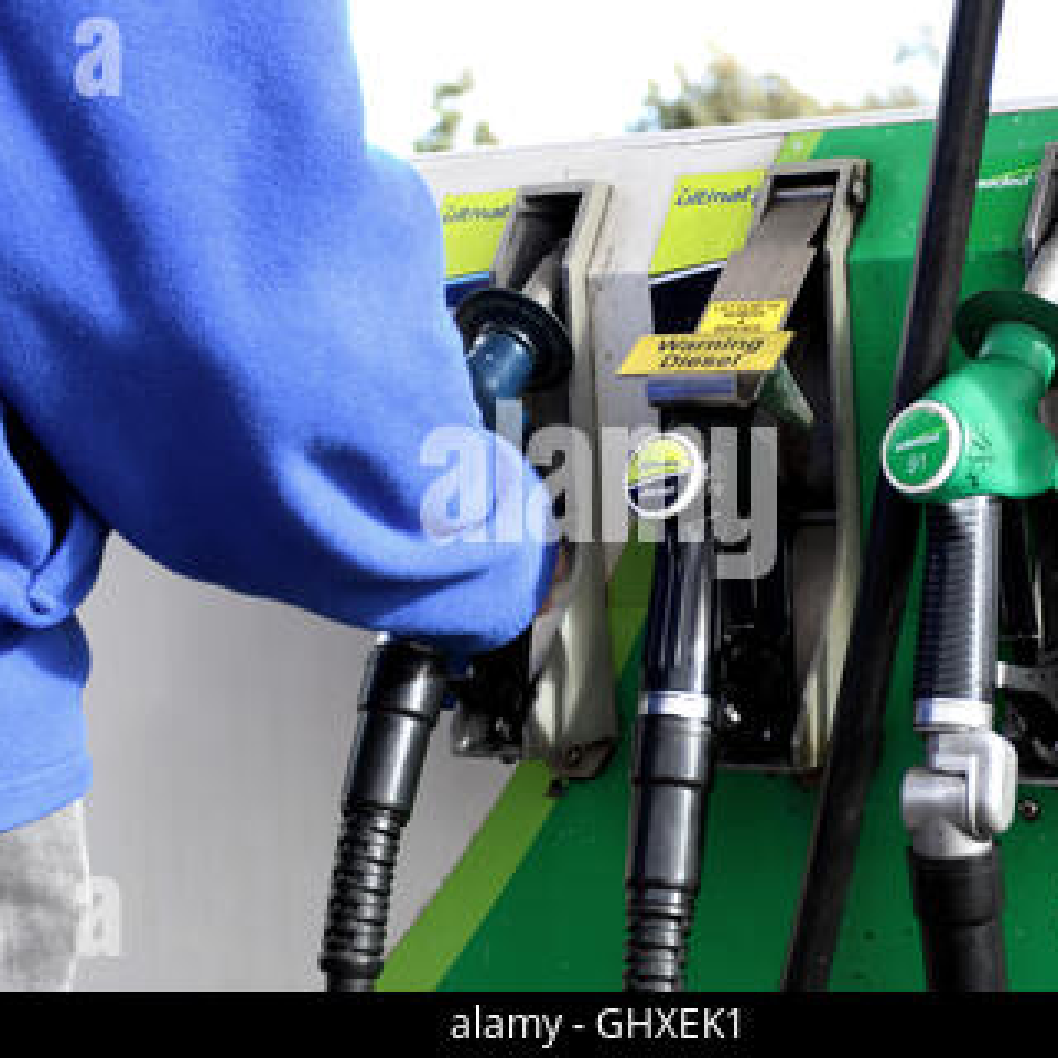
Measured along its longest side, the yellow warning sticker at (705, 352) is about 9 centimetres.
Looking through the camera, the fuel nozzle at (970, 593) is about 153 centimetres away.
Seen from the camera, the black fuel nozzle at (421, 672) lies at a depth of 168 centimetres.
